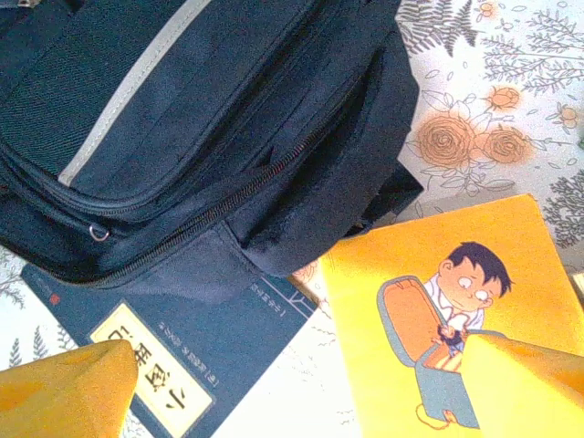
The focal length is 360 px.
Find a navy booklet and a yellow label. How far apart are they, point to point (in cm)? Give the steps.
Navy booklet: at (211, 338), depth ≈ 23.3 cm
Yellow label: at (170, 370), depth ≈ 22.9 cm
Offset across the image ≈ 3.3 cm
Depth offset = 23.3 - 22.9 = 0.4 cm
Distance = sqrt(offset across the image^2 + depth offset^2) = sqrt(3.3^2 + 0.4^2) = 3.3 cm
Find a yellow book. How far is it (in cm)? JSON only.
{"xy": [456, 275], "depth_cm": 22.2}
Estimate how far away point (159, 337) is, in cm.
23.7
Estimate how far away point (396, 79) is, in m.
0.209
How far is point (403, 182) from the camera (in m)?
0.236
